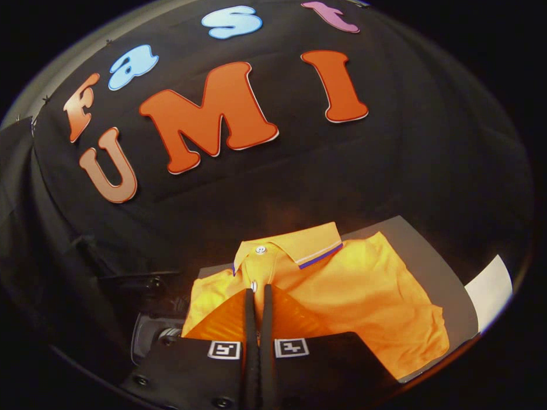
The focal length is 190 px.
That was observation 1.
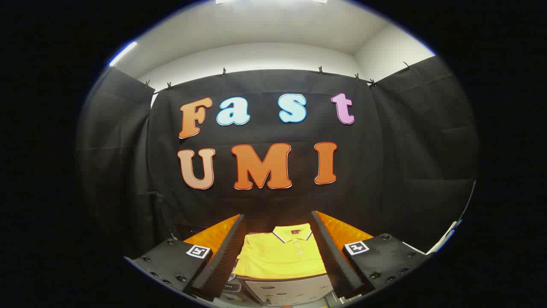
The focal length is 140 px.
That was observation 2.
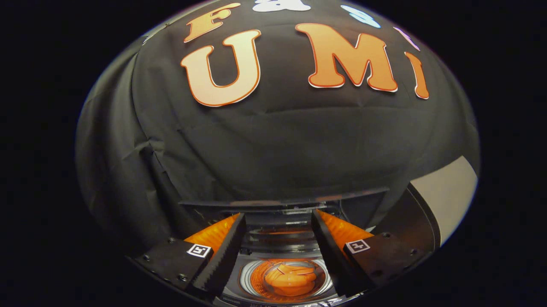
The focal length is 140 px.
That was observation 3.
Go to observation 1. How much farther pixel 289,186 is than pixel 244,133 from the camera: 103 millimeters.
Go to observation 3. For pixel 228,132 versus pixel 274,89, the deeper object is pixel 228,132.
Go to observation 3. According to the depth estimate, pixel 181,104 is 437 millimeters from the camera.
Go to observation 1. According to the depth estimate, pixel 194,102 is 454 millimeters from the camera.
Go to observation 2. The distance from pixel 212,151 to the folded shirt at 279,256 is 789 millimeters.
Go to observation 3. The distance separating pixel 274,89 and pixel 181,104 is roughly 393 millimeters.
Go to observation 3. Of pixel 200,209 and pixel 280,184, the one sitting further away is pixel 280,184.
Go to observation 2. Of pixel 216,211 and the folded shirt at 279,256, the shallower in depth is the folded shirt at 279,256.
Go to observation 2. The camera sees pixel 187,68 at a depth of 917 millimeters.
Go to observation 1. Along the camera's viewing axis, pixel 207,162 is 562 millimeters out.
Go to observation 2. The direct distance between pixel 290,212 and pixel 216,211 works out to 520 millimeters.
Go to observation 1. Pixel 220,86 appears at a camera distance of 437 millimeters.
